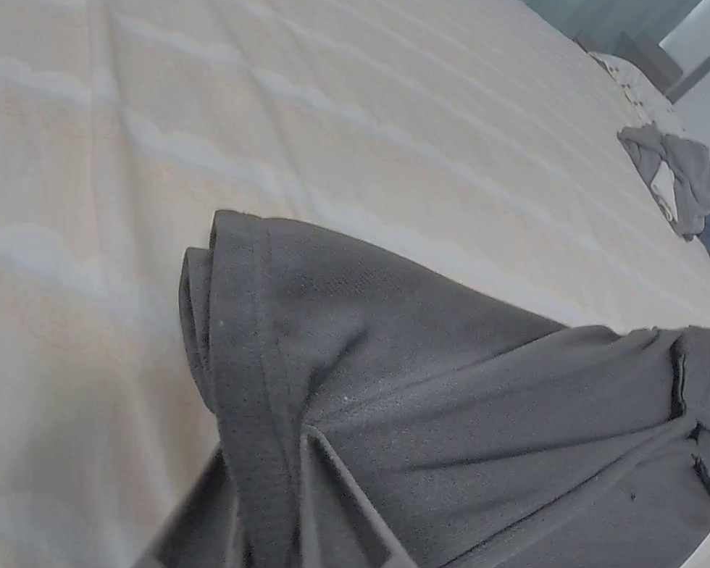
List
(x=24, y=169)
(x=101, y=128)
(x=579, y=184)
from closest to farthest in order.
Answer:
(x=24, y=169) < (x=101, y=128) < (x=579, y=184)

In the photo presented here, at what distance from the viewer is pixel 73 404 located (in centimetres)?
8.5

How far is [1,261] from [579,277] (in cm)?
34.1

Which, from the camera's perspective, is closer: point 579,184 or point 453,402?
point 453,402

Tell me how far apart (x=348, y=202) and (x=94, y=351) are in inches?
5.00

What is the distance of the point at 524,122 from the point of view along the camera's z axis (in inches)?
14.32

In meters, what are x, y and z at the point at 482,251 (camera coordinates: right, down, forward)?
(0.074, -0.018, 0.219)

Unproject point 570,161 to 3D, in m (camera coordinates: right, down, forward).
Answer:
(0.245, -0.128, 0.390)

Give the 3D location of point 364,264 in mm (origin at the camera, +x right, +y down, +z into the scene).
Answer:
(3, -7, 140)

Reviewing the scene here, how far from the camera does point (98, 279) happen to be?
0.102m

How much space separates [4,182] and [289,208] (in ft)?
0.374

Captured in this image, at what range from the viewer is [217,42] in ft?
0.587

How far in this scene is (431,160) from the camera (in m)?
0.233

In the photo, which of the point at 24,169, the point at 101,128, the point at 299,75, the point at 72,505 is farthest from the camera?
the point at 299,75

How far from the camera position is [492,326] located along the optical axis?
0.178 meters

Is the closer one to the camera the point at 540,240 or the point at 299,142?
the point at 299,142

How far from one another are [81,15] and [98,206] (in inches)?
5.23

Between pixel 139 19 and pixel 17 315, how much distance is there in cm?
17.8

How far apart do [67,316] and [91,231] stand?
0.104ft

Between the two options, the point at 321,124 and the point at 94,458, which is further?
the point at 321,124

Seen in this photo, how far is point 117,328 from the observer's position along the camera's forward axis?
101 mm

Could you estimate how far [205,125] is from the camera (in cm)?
15.1

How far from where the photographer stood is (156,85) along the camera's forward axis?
0.475 feet
